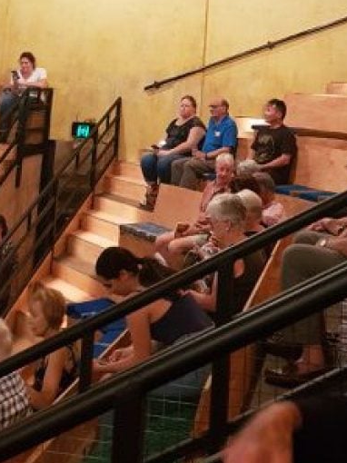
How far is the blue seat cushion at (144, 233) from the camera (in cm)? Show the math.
Endpoints: (119, 229), (169, 230)
Actual size ≈ 39.0 cm
Size in the image = √((169 − 119)² + (230 − 229)²) = 50 px
Focal length ≈ 680 px
Distance = focal length × actual size / size in the image = 680 × 39.0 / 50 = 530.4 cm
